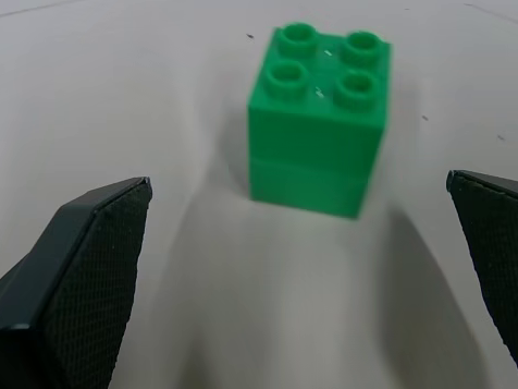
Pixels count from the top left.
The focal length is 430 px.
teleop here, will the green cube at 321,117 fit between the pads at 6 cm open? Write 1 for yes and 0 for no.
1
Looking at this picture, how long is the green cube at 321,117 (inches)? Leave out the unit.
1.8
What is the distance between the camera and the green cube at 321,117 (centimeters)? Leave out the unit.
9.6
